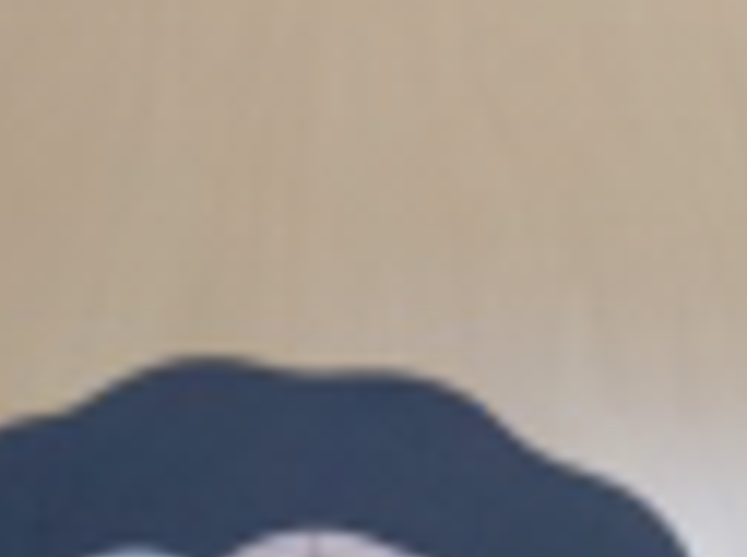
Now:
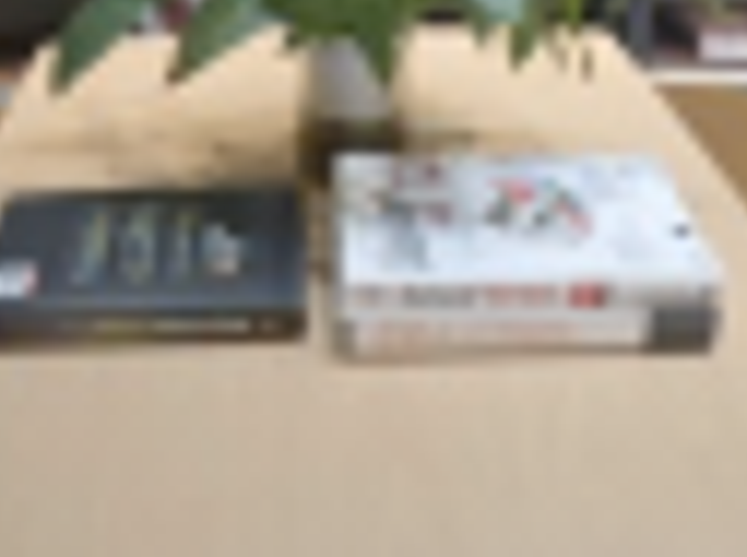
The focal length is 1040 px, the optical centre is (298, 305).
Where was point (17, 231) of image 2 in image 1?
out of view
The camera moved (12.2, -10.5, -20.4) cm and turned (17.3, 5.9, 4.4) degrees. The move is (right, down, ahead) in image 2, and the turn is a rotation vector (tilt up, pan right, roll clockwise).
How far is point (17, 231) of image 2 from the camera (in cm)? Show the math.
Same point in image 1: out of view, so can't triangulate
Depth ~ 80.0 cm
